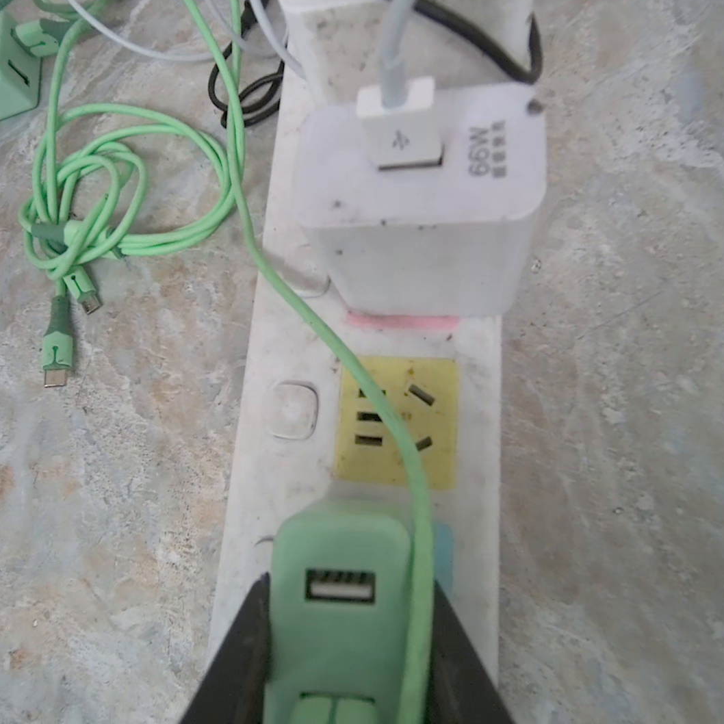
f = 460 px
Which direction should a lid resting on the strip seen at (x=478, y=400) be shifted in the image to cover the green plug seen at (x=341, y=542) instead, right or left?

Left

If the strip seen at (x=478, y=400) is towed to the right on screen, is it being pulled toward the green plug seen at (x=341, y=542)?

No

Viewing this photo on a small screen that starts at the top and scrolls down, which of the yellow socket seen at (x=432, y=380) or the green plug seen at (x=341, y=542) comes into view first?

The yellow socket

